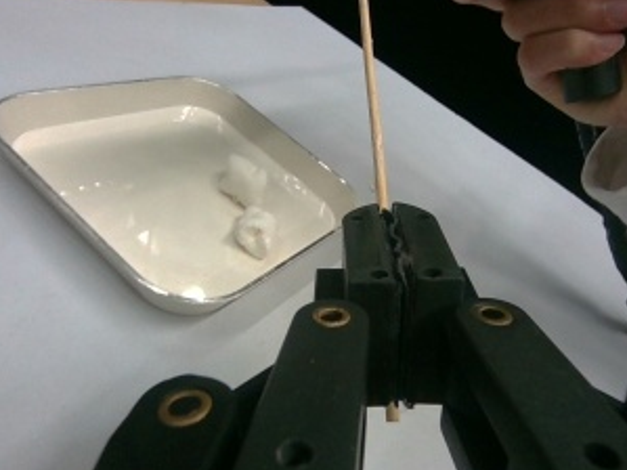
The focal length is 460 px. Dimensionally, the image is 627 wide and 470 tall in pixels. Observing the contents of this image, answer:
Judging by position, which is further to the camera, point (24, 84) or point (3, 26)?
point (3, 26)

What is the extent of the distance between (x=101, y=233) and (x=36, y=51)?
162 mm

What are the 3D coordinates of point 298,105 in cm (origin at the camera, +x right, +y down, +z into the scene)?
(-1.2, -11.0, 38.7)

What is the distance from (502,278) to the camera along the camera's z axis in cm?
32.1

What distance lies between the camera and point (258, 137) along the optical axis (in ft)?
1.01

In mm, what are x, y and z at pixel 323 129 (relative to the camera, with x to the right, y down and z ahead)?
(9, -87, 374)

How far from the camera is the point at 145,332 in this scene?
0.610ft

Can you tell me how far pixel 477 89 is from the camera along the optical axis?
0.77 metres

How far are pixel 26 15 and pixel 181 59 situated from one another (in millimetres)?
103

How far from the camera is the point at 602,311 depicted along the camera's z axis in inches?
13.64

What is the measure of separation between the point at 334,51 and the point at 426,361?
19.94 inches

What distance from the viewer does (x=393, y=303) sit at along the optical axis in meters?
0.08

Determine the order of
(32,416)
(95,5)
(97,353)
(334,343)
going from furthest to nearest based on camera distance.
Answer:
(95,5), (97,353), (32,416), (334,343)

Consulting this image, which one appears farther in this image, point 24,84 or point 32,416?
point 24,84

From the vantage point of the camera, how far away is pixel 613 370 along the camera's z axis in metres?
0.29

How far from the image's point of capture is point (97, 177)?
0.23m

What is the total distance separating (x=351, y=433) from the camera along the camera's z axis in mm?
51

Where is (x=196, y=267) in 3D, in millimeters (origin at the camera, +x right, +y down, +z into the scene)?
(-55, 15, 218)

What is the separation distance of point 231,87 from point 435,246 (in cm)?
31.2

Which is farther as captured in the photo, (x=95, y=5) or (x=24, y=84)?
(x=95, y=5)

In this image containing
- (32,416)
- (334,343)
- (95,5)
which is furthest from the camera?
(95,5)

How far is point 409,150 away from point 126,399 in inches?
12.72

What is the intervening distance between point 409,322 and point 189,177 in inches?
8.18
